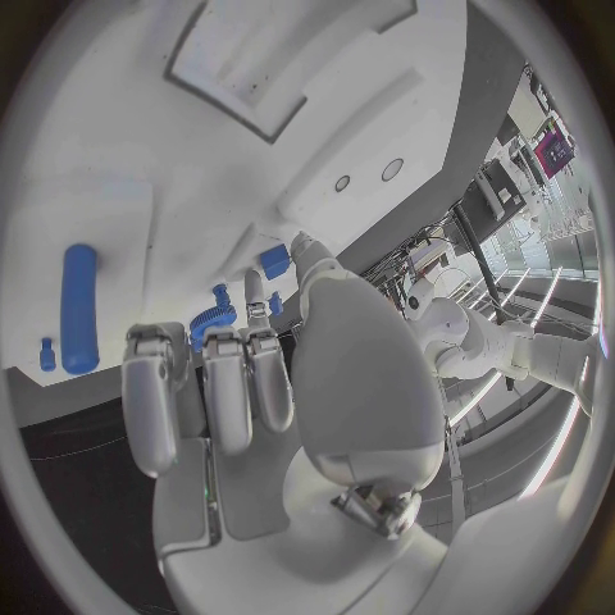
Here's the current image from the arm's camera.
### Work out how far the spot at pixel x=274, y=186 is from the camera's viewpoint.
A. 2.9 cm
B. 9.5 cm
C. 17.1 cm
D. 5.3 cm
B

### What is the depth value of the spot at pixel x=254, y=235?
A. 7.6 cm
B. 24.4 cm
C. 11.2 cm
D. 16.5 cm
C

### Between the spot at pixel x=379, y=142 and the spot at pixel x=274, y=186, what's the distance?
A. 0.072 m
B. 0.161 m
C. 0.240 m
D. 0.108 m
A

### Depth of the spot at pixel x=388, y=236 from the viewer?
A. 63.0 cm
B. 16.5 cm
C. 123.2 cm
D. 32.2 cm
D

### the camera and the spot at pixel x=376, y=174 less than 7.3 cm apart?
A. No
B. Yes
A

